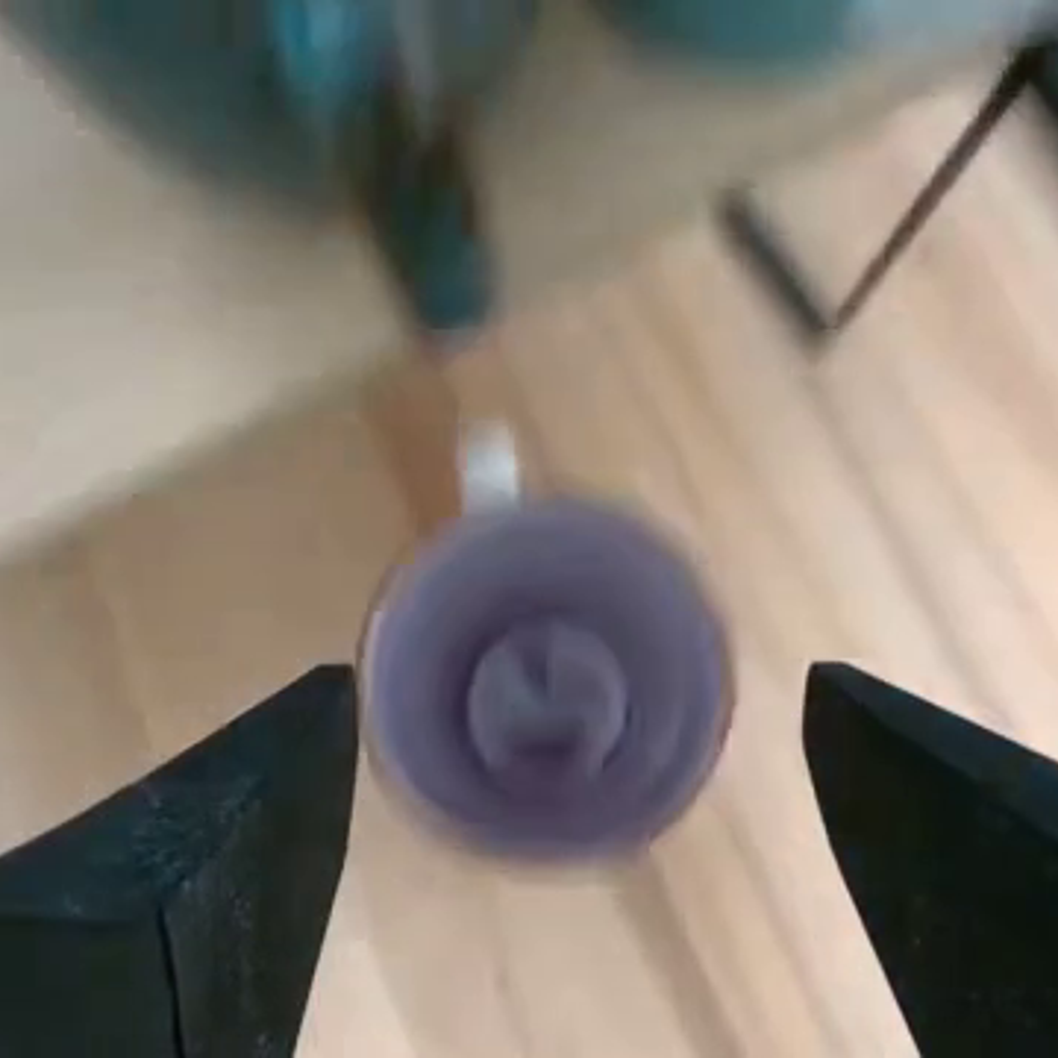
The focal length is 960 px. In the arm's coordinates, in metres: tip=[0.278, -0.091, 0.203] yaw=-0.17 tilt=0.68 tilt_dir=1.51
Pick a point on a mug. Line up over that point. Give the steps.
Mug: at (545, 683)
Spot straight below the gripper: (585, 771)
Error right in the image: about -0.010 m
Error up in the image: about 0.022 m
Image right, in the arm's axes = (cos(yaw), sin(yaw)) = (cos(-0.17), sin(-0.17)) = (0.986, -0.169)
Image up, in the arm's axes = (-sin(yaw), cos(yaw)) = (0.169, 0.986)
Move = error right * image right + error up * image up = -0.010 * (0.986, -0.169) + 0.022 * (0.169, 0.986) = (-0.006, 0.023) m
Goal = tip + move = (0.278, -0.091) + (-0.006, 0.023) = (0.272, -0.068) m
Length of the move = sqrt((-0.006)^2 + 0.023^2) = 0.024 m
Lined up already (within 0.02 m)? 0.024 >= 0.02, so no
